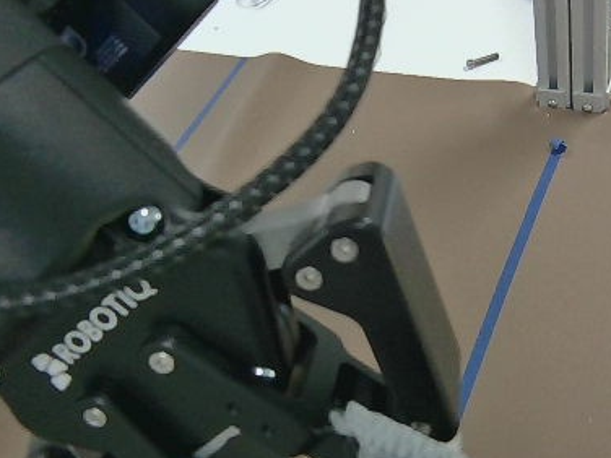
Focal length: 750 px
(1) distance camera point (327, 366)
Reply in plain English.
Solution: Point (327, 366) appears at a camera distance of 0.182 metres.
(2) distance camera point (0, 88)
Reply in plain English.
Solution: Point (0, 88) appears at a camera distance of 0.147 metres.
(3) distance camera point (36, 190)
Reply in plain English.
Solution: Point (36, 190) appears at a camera distance of 0.146 metres.
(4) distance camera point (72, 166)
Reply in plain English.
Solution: Point (72, 166) appears at a camera distance of 0.149 metres.
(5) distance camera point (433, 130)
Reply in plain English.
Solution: Point (433, 130) appears at a camera distance of 0.740 metres.
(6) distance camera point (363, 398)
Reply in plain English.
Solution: Point (363, 398) appears at a camera distance of 0.183 metres.
